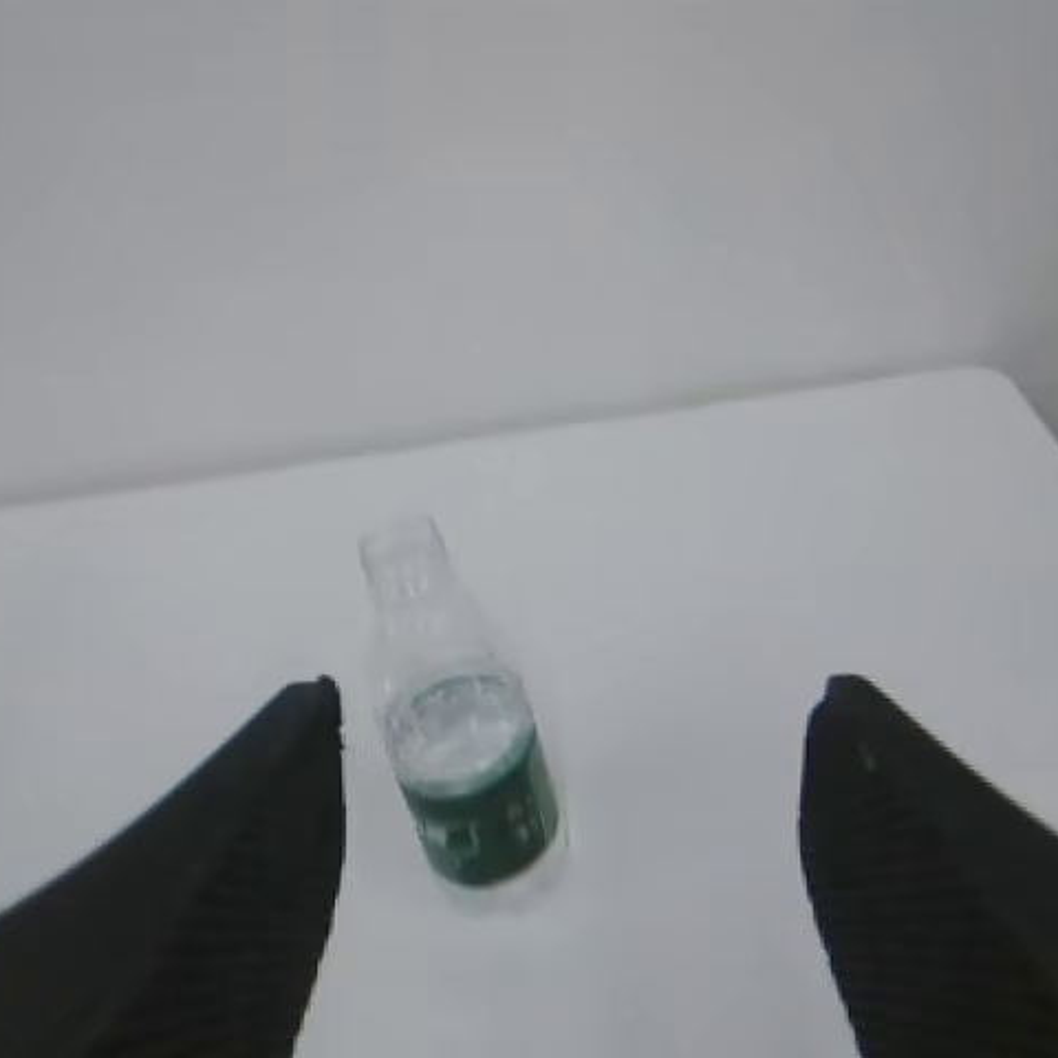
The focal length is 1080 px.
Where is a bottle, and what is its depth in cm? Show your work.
Pixel: (459, 726)
Opposite edges: (380, 726), (518, 680)
Size in the image = √((518 - 380)² + (726 - 680)²) = 145 px
Physical size ≈ 4.9 cm
Distance = focal length × physical size / size in the image = 1080 × 4.9 / 145 = 36.5 cm
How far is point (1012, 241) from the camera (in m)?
0.637
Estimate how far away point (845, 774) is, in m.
0.109
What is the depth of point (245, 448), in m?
0.708
